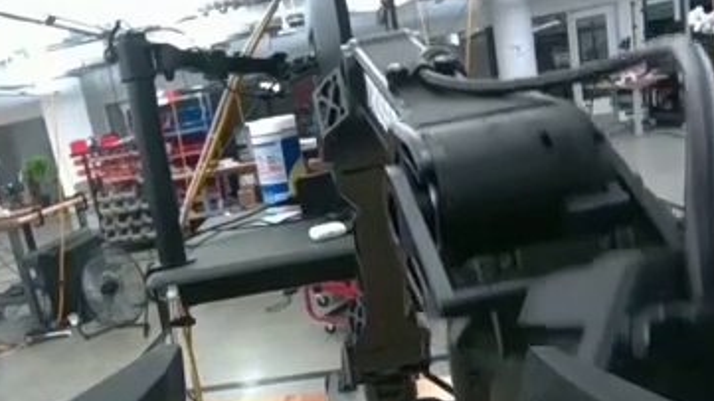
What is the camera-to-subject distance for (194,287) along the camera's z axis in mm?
1118

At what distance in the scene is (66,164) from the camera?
471.6 centimetres

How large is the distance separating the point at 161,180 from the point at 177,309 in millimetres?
243

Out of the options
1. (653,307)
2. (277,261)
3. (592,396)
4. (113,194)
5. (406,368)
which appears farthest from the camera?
(113,194)

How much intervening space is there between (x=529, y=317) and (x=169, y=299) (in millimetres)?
1047

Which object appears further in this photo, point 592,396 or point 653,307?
point 653,307

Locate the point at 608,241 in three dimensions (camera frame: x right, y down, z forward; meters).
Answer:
(0.081, 0.014, 0.216)

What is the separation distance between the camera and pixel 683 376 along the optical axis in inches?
6.73

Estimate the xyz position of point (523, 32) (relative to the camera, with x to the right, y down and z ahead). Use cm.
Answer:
(116.1, -117.8, 480.5)

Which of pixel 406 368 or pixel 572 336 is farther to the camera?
pixel 406 368

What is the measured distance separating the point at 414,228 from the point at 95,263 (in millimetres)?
4347

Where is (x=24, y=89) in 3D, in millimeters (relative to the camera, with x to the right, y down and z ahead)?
(-2456, -819, 4608)

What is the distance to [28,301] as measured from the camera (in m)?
4.121

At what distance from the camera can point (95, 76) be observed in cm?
471.6

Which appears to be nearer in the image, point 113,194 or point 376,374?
point 376,374

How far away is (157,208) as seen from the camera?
110.3 centimetres

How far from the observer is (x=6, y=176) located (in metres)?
4.597

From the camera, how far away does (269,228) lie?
1350 millimetres

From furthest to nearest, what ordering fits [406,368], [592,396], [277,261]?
[277,261], [406,368], [592,396]

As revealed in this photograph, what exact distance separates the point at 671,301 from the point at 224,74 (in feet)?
3.946

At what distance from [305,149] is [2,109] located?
156.41 inches

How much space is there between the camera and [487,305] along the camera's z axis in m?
0.201

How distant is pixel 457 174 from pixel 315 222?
112.4 centimetres
